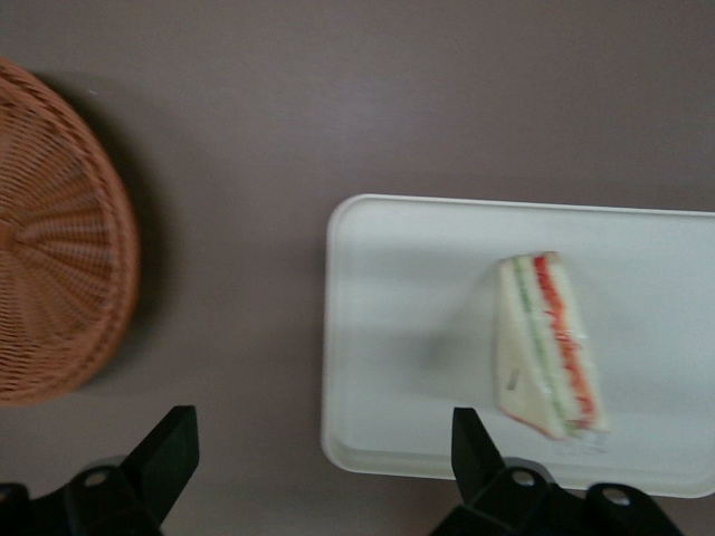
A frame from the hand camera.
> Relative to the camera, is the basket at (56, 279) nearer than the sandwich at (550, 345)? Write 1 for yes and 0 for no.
0
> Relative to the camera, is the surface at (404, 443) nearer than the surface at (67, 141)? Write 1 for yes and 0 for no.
0
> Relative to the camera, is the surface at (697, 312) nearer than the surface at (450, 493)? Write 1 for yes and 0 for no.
1
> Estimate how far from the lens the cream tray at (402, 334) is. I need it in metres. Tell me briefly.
The distance from the camera to the cream tray at (402, 334) is 0.396 meters.
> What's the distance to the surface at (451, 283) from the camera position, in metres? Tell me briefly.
In this image, the depth of the surface at (451, 283) is roughly 0.382 meters.
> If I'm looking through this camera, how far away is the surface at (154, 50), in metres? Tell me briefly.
The estimated depth of the surface at (154, 50) from the camera is 0.354 meters.
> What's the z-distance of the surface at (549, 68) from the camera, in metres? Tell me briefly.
From where the picture was taken, the surface at (549, 68) is about 0.339 meters away.
